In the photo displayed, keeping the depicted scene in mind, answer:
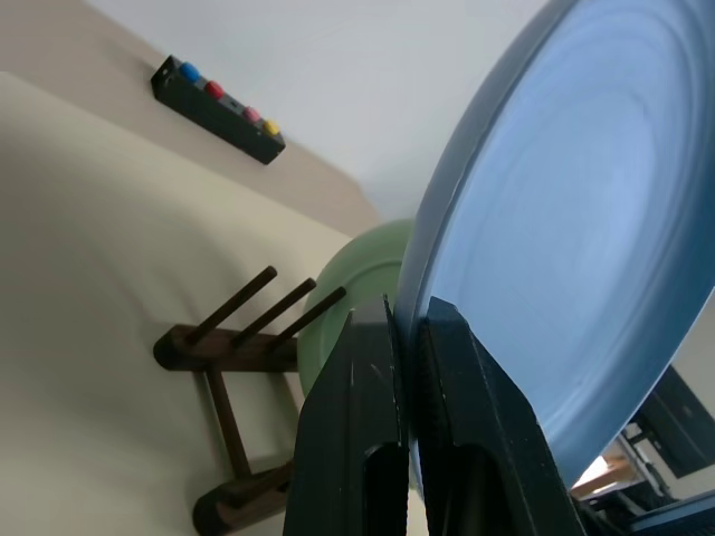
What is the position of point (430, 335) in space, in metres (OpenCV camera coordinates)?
(0.013, 0.011, 0.077)

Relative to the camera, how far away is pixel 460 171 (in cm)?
7.6

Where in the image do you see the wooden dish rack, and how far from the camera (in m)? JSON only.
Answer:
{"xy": [240, 365], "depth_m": 0.320}

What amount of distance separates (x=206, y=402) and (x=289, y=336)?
0.285 feet

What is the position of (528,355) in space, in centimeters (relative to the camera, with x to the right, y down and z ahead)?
(6.6, 3.1, 16.8)

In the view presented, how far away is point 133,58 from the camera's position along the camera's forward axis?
1.614 ft

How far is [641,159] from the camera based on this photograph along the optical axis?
6.41 inches

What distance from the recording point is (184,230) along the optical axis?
14.83 inches

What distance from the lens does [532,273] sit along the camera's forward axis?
5.66 inches

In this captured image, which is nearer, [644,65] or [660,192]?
[644,65]

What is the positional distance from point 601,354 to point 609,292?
0.030 meters

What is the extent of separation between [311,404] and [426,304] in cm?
2.8

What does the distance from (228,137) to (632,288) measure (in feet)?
1.628

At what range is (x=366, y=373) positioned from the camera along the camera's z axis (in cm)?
6.9

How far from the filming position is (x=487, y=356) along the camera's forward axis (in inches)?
2.89

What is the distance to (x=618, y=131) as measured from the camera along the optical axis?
0.475ft

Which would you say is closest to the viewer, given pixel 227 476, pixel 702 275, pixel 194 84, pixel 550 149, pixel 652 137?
pixel 550 149

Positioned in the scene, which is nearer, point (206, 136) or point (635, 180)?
point (635, 180)
